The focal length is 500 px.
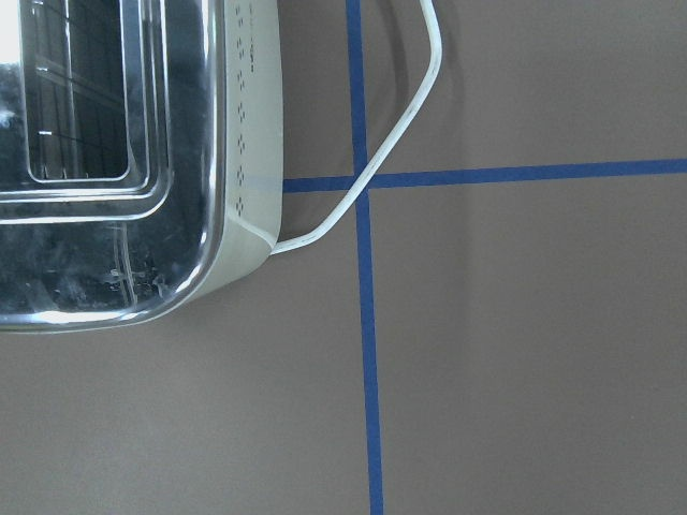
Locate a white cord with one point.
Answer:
(408, 118)

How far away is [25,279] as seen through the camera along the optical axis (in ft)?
0.60

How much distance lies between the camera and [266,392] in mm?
371

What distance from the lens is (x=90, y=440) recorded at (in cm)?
37.7

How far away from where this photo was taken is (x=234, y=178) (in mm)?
202

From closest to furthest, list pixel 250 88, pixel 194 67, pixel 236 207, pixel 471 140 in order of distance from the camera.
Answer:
pixel 194 67, pixel 236 207, pixel 250 88, pixel 471 140

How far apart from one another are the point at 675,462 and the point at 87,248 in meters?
0.42

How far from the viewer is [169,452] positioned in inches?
14.82

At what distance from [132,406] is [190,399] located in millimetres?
44

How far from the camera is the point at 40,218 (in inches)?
7.09

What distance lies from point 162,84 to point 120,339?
251mm

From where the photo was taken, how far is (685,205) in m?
0.35

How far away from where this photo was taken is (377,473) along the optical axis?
1.227 feet

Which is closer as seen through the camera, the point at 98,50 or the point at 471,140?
the point at 98,50

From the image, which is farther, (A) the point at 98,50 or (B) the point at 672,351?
(B) the point at 672,351

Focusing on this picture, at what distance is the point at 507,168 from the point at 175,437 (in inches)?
12.38

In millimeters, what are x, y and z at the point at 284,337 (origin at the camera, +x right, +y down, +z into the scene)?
(-43, 57, 368)

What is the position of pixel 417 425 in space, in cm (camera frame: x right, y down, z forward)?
(5.5, 12.3, 37.0)
